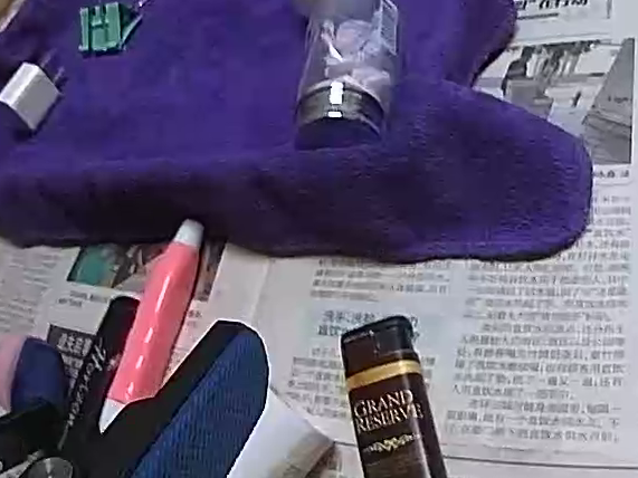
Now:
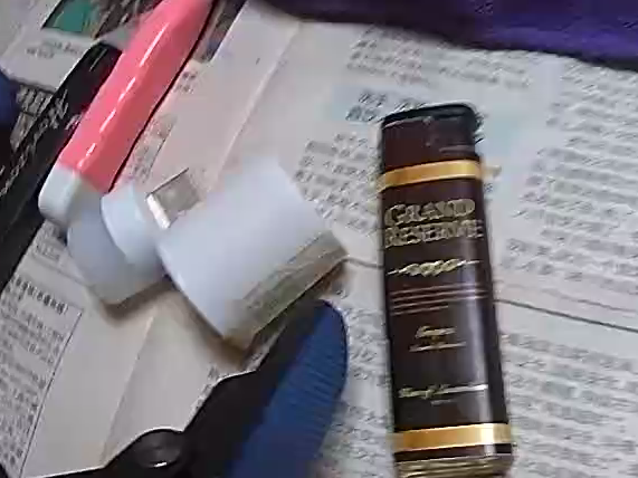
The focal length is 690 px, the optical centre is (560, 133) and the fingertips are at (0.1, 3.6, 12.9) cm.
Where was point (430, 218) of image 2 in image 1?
[385, 407]
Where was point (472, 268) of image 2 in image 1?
[419, 440]
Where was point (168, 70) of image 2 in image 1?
[177, 312]
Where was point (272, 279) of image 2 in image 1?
[281, 468]
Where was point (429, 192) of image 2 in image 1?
[382, 388]
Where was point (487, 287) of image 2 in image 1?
[434, 450]
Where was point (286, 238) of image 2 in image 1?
[287, 439]
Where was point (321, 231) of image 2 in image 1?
[311, 430]
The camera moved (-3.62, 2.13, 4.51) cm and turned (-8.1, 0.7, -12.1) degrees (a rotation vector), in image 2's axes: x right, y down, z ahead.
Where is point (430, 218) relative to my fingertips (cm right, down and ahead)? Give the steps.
In image 1: (385, 407)
Lens distortion: too large to triangulate
Depth by eye ≈ 13.8 cm
Right of the camera = (x - centre x) × depth / focal length = (430 - 560) × 13.8 / 690 = -2.6 cm
Down from the camera = (y - centre y) × depth / focal length = (218 - 133) × 13.8 / 690 = 1.7 cm
From the fingertips = (right, down, depth) - fingertips = (-2.6, 1.7, 13.8) - (0.1, 3.6, 12.9) = (-2.7, -1.9, 0.9) cm
Would the fingertips close on that exact spot? maybe
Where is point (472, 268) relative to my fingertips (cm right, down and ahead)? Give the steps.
In image 1: (419, 440)
Lens distortion: too large to triangulate
Depth by eye ≈ 13.2 cm
Right of the camera = (x - centre x) × depth / focal length = (472 - 560) × 13.2 / 690 = -1.7 cm
Down from the camera = (y - centre y) × depth / focal length = (268 - 133) × 13.2 / 690 = 2.6 cm
From the fingertips = (right, down, depth) - fingertips = (-1.7, 2.6, 13.2) - (0.1, 3.6, 12.9) = (-1.8, -1.0, 0.3) cm
Would the fingertips close on that exact spot? maybe
